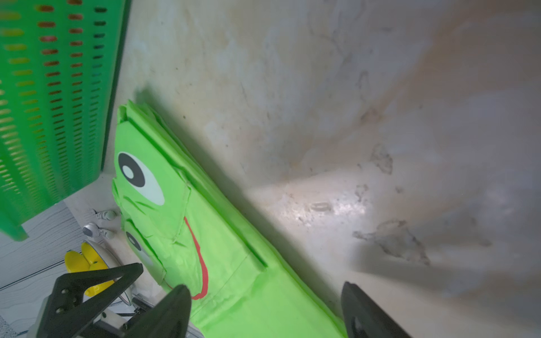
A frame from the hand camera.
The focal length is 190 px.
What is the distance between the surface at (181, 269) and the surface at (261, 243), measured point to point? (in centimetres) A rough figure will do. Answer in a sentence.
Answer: I get 11 centimeters.
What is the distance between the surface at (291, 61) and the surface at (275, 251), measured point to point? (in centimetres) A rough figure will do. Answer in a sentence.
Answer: I get 10 centimeters.
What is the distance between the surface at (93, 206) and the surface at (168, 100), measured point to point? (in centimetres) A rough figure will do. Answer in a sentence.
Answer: I get 41 centimeters.
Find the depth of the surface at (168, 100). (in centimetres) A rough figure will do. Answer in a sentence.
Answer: I'd estimate 13 centimeters.
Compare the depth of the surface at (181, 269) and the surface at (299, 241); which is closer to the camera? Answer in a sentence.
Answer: The surface at (299, 241) is closer.
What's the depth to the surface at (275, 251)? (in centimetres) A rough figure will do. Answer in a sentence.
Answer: The surface at (275, 251) sits about 12 centimeters away.
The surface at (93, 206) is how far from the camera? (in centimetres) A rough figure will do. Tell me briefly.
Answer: 39 centimeters, roughly.
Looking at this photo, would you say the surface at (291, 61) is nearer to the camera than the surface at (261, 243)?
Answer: Yes.
